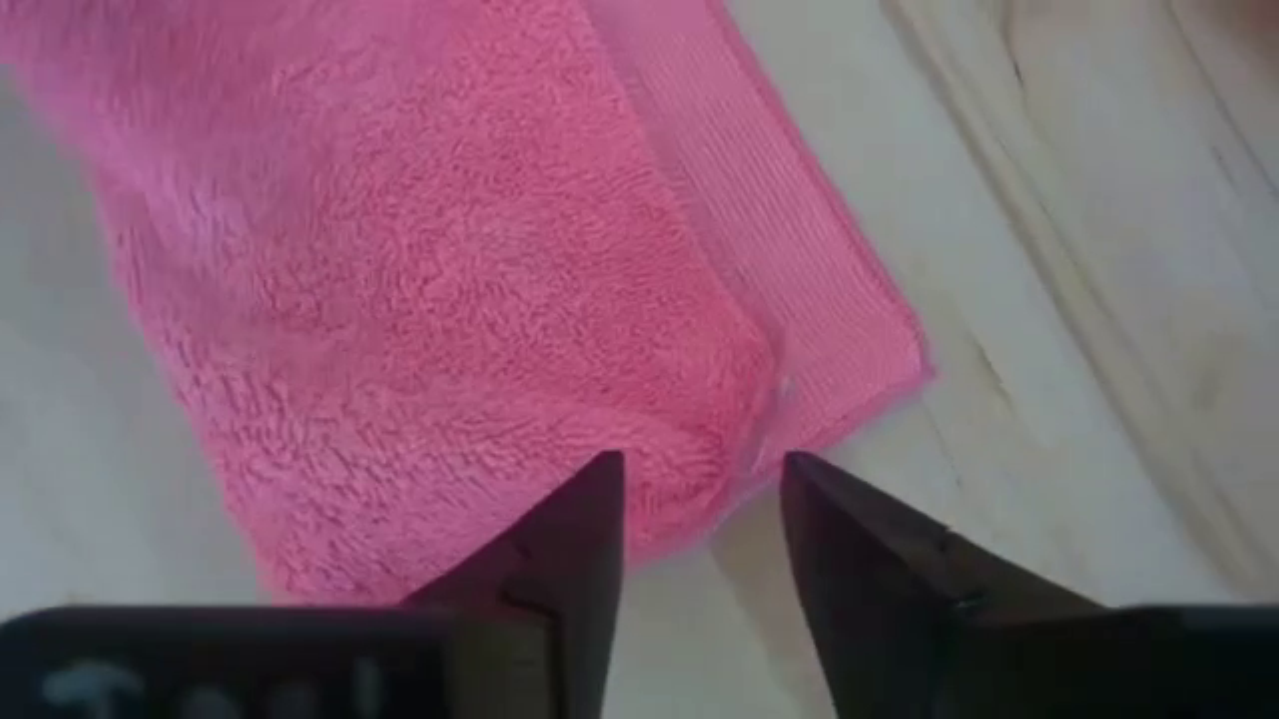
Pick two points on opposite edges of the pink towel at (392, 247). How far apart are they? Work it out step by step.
True size ≈ 16.7 cm
Edge pixels: (165, 363), (756, 62)
Size in pixels = √((756 - 165)² + (363 - 62)²) = 663 px
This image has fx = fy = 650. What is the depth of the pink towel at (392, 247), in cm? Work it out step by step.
Distance = focal length × true size / size in pixels = 650 × 16.7 / 663 = 16.4 cm
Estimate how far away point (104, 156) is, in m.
0.160
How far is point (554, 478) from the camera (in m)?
0.157
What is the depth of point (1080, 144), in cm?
17.4
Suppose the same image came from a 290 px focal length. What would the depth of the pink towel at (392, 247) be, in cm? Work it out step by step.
Distance = focal length × true size / size in pixels = 290 × 16.7 / 663 = 7.3 cm
